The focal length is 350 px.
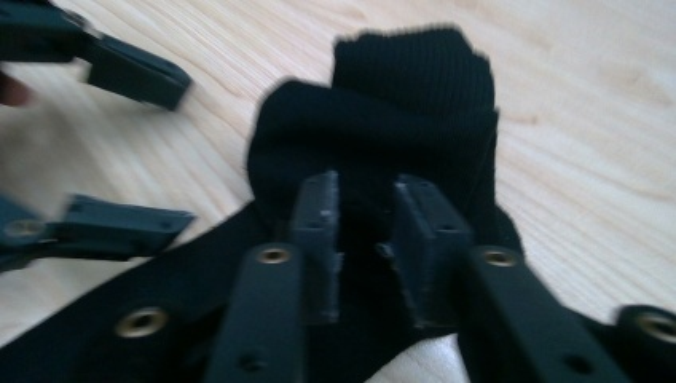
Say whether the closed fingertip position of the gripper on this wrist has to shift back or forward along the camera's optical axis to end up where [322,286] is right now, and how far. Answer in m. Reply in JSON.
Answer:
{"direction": "back", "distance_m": 0.041}

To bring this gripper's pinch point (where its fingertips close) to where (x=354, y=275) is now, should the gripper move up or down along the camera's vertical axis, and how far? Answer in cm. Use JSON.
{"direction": "down", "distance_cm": 2.1}

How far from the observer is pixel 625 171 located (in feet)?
0.529

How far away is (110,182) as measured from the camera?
0.152 meters

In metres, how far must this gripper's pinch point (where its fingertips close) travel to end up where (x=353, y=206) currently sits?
0.006

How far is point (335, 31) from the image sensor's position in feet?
0.677

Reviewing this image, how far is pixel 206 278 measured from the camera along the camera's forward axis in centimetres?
12.2

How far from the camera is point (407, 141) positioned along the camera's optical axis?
0.120 metres

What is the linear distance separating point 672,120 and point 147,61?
25.9 centimetres

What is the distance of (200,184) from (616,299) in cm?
17.4

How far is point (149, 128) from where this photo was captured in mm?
167

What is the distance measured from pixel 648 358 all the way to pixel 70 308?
0.142 metres

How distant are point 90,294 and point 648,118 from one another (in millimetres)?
260

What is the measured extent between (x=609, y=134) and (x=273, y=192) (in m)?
0.168

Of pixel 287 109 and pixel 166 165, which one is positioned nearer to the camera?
pixel 287 109

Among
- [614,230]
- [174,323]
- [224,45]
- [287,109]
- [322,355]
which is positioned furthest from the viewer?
[224,45]

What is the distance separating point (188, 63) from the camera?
0.190m

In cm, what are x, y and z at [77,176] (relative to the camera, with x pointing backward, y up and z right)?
(-15.3, 0.7, -11.6)

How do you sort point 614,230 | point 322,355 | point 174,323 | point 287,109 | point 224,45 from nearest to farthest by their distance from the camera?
1. point 174,323
2. point 322,355
3. point 287,109
4. point 614,230
5. point 224,45

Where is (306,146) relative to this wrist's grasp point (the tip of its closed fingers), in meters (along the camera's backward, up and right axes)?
(-0.016, 0.023, -0.020)

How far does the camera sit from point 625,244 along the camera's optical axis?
143 mm

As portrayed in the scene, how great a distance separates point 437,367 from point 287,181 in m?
0.080

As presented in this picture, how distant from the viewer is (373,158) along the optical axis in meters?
0.124

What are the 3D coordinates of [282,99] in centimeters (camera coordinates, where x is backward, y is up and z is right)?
(-12.9, 3.4, -2.0)

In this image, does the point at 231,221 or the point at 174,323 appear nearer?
the point at 174,323

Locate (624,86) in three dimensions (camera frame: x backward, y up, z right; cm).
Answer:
(-18.9, 5.7, 15.7)

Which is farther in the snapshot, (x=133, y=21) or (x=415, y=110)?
(x=133, y=21)
